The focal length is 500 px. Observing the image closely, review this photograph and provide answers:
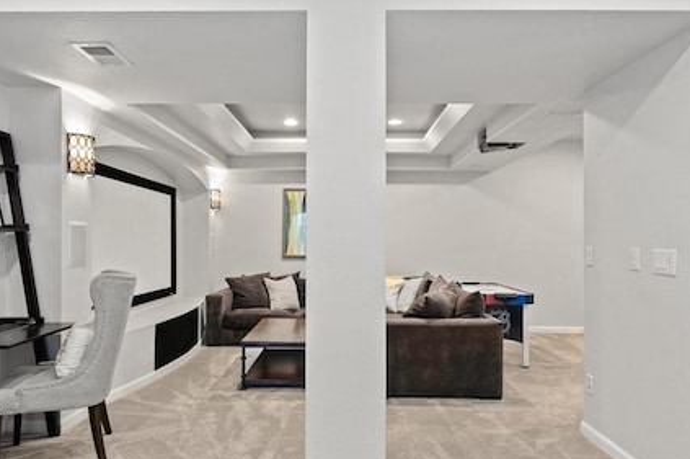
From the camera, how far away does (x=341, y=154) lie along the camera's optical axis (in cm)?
223

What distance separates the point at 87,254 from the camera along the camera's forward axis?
3.70 meters

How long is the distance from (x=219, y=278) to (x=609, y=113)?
581 centimetres

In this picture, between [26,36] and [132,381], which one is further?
[132,381]

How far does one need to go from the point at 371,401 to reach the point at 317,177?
1025 mm

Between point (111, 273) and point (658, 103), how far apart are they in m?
3.11

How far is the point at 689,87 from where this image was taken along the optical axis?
7.96ft

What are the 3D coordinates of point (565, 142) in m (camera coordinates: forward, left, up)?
(7.28, -3.17, 1.24)

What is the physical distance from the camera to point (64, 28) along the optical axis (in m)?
2.45

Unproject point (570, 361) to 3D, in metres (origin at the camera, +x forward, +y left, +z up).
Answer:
(5.39, -2.42, -1.43)

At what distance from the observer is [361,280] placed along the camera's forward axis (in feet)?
7.30

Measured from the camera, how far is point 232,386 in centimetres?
443

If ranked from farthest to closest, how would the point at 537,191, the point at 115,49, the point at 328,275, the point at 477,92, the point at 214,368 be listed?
the point at 537,191, the point at 214,368, the point at 477,92, the point at 115,49, the point at 328,275

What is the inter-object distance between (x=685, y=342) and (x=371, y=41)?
2.08 m

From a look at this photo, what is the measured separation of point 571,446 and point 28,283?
3.71 metres

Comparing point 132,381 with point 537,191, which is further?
point 537,191

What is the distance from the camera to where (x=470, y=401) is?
403 cm

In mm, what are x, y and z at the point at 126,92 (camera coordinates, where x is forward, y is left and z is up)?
(3502, 1538, 960)

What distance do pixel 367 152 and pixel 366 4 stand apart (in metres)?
0.67

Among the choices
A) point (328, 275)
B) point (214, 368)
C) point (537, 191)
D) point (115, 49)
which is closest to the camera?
point (328, 275)

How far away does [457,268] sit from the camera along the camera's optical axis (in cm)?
744

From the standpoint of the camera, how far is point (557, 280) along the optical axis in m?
7.22

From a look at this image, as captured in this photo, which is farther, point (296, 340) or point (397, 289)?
point (397, 289)
